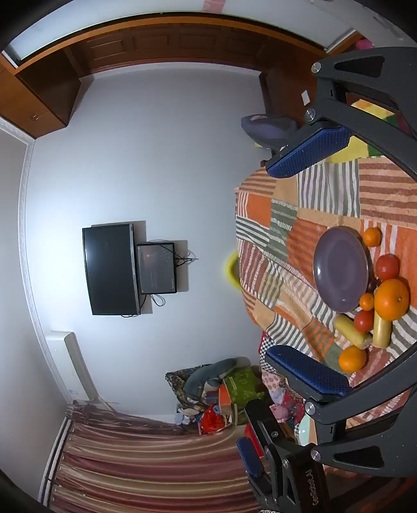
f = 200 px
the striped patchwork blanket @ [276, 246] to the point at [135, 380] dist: 1.8 metres.
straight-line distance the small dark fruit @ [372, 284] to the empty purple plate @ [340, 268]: 0.1 metres.
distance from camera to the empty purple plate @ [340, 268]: 0.4 metres.
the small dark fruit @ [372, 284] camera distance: 0.3 metres.
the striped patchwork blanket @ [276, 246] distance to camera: 0.7 metres.
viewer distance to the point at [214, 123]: 1.4 metres.
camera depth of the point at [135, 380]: 1.6 metres.
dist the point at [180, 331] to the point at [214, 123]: 1.8 metres.
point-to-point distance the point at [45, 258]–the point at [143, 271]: 1.0 metres.
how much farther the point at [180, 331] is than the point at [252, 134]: 0.3 metres.
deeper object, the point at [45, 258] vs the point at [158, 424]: The point at [158, 424].
